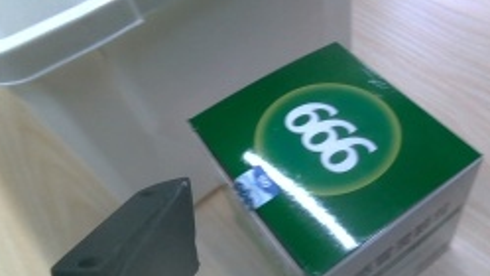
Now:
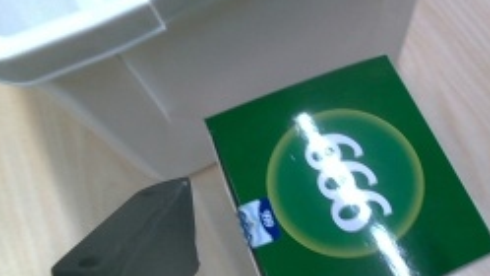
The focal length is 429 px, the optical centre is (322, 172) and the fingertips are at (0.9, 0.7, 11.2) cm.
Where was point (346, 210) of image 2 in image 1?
[335, 156]
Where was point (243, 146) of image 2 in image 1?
[227, 132]
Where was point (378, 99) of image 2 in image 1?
[342, 72]
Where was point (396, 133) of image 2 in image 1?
[363, 92]
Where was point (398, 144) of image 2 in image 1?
[367, 100]
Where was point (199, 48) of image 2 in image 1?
[173, 50]
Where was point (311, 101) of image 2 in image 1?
[282, 85]
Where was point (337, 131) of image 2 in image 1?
[311, 100]
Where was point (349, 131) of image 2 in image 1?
[322, 98]
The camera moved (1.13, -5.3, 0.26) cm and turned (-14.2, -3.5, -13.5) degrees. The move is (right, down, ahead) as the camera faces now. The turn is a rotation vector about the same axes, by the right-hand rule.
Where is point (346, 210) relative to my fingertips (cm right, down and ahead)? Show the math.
Match in image 1: (335, 156)
Lens distortion: small
Without the rotation = (335, 156) rotated by (14.2, 3.5, 13.5) degrees = (379, 54)
Disparity in y = 54 - 210 = -156 px
Pixels from centre = 54 - 172 = -118 px
Depth = (focal length * move down - pixels from centre * move ahead) / disparity = (429 * (-5.3) - (-118) * 0.26) / (-156) = (-2273.7 - (-30.68)) / (-156) = -2243.02 / (-156) = 14.4 cm
Right of the camera = (x - centre x) * depth / focal length = (346 - 322) * 14.4 / 429 = 0.8 cm
Down from the camera = (y - centre y) * depth / focal length = (210 - 172) * 14.4 / 429 = 1.3 cm
From the fingertips = (right, down, depth) - fingertips = (0.8, 1.3, 14.4) - (0.9, 0.7, 11.2) = (-0.1, 0.6, 3.2) cm
Between the fingers? no
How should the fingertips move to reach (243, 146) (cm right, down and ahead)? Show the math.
Match in image 1: (227, 132)
Lens distortion: small
Without the rotation = (227, 132) rotated by (14.2, 3.5, 13.5) degrees = (274, 2)
Disparity in y = 2 - 146 = -144 px
Pixels from centre = 2 - 172 = -170 px
Depth = (focal length * move down - pixels from centre * move ahead) / disparity = (429 * (-5.3) - (-170) * 0.26) / (-144) = (-2273.7 - (-44.2)) / (-144) = -2229.5 / (-144) = 15.5 cm
Right of the camera = (x - centre x) * depth / focal length = (243 - 322) * 15.5 / 429 = -2.9 cm
Down from the camera = (y - centre y) * depth / focal length = (146 - 172) * 15.5 / 429 = -0.9 cm
From the fingertips = (right, down, depth) - fingertips = (-2.9, -0.9, 15.5) - (0.9, 0.7, 11.2) = (-3.8, -1.6, 4.3) cm
Between the fingers? no
